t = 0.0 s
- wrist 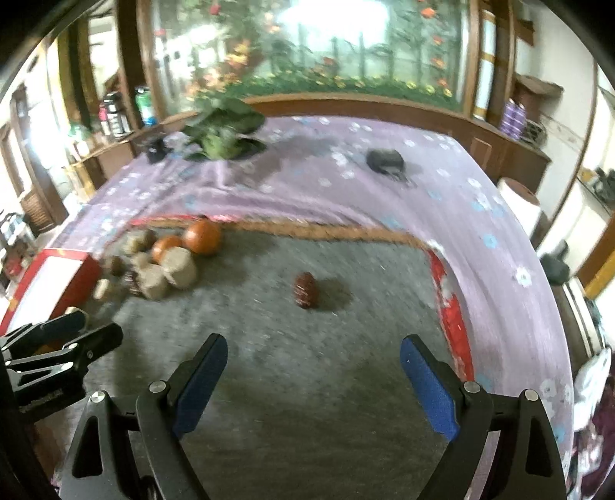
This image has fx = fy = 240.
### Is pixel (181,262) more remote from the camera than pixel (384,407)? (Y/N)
Y

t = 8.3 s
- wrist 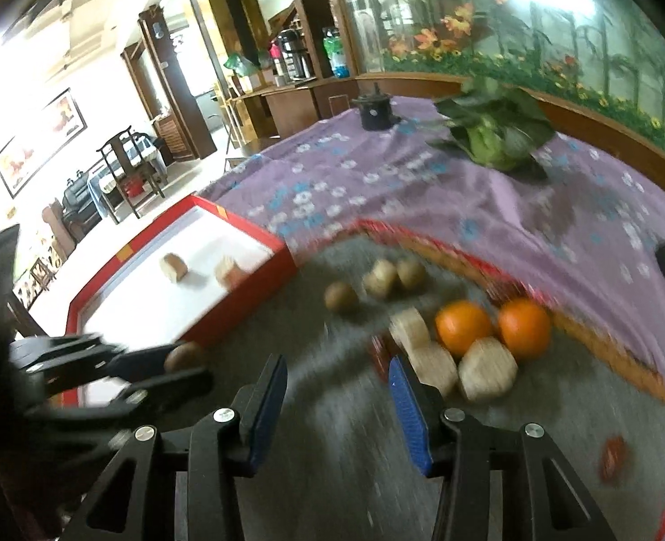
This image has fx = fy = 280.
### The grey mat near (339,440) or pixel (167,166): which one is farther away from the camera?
Pixel (167,166), it's more distant.

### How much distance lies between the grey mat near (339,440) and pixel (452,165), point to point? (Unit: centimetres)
roughly 32.1 cm

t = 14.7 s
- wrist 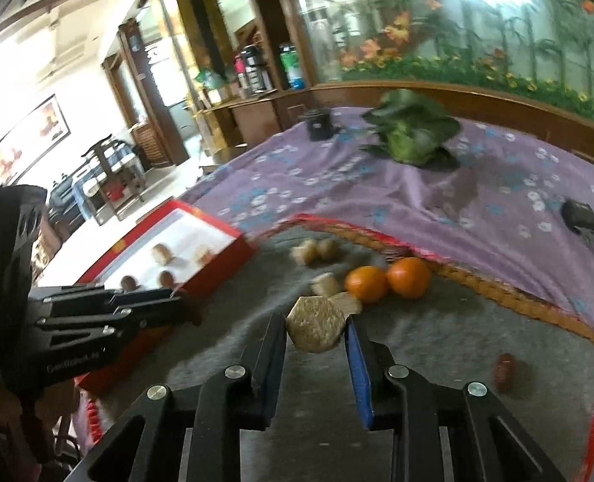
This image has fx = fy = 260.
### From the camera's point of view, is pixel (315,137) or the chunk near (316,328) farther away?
Pixel (315,137) is farther.

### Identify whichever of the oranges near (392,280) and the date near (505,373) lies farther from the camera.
Probably the oranges.

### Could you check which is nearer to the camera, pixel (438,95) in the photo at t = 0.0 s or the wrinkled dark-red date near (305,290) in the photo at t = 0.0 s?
That would be the wrinkled dark-red date near (305,290) in the photo at t = 0.0 s.

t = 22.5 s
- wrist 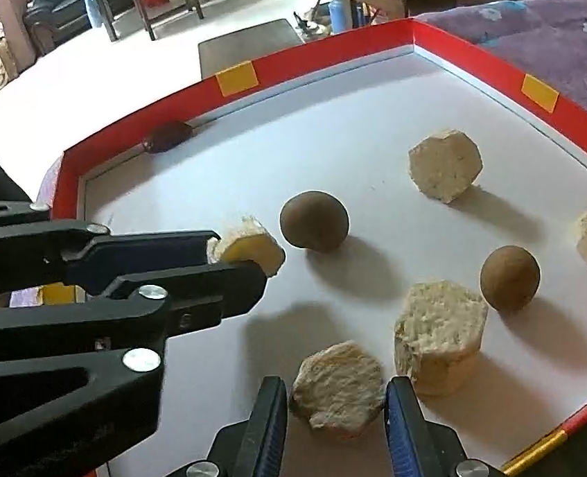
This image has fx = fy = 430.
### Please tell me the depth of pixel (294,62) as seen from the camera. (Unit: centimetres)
Roughly 26.9 cm.

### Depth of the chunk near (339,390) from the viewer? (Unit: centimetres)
I'd say 10.7 cm.

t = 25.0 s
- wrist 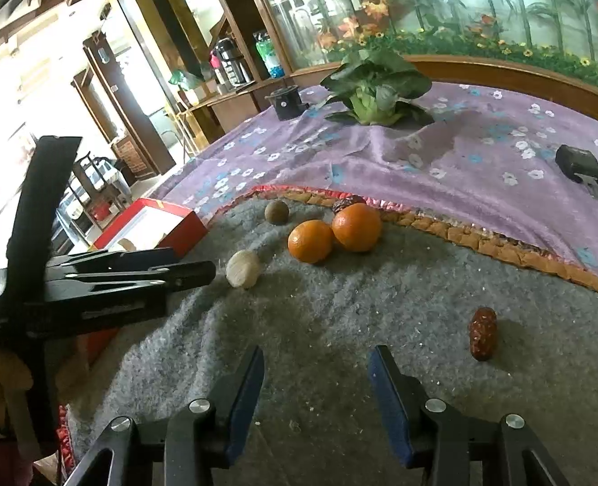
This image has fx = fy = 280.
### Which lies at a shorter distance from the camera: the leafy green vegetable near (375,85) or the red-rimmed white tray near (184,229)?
Going with the red-rimmed white tray.

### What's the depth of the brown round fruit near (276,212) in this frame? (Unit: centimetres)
23.9 cm or so.

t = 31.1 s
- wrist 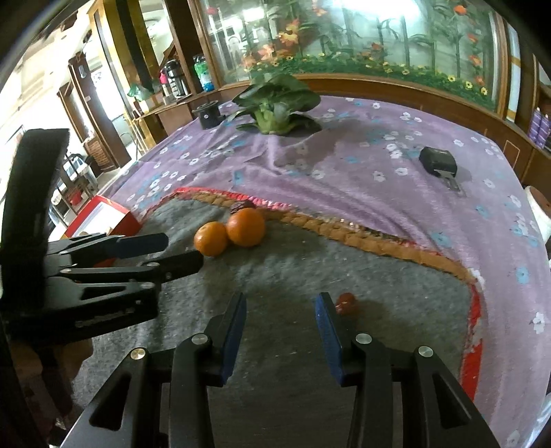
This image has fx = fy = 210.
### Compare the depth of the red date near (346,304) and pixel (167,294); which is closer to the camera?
That would be the red date near (346,304).

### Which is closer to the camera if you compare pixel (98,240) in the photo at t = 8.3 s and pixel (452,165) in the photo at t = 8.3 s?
pixel (452,165) in the photo at t = 8.3 s

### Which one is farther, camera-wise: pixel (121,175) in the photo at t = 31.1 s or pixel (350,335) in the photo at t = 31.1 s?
That's pixel (121,175) in the photo at t = 31.1 s.

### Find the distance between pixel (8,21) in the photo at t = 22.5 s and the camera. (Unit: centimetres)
Looks like 297.5 cm.

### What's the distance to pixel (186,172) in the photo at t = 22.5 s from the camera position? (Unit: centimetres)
Estimated at 23.3 cm.

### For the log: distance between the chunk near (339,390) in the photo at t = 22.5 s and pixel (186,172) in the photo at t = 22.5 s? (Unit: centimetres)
Straight line: 16.5 cm.

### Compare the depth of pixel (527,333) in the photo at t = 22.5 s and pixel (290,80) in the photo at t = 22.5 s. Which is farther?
Pixel (290,80) in the photo at t = 22.5 s, by depth.

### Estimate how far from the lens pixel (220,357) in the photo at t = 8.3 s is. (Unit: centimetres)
It's 18.3 cm away.

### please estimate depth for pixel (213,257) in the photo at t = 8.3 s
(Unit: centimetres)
It's roughly 26.7 cm from the lens.

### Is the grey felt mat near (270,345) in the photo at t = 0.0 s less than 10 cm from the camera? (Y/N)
N

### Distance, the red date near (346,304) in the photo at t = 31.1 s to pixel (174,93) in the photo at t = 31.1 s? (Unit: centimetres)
Looks like 196.0 cm.

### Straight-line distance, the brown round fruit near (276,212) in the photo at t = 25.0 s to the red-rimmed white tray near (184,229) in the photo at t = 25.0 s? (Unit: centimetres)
Around 10.4 cm, point to point.

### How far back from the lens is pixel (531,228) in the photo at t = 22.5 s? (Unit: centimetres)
Roughly 15.9 cm.

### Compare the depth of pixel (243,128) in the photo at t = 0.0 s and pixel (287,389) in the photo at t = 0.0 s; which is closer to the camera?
The nearer one is pixel (287,389) in the photo at t = 0.0 s.

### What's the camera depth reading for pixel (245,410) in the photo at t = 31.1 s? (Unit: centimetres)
I'd say 11.0 cm.

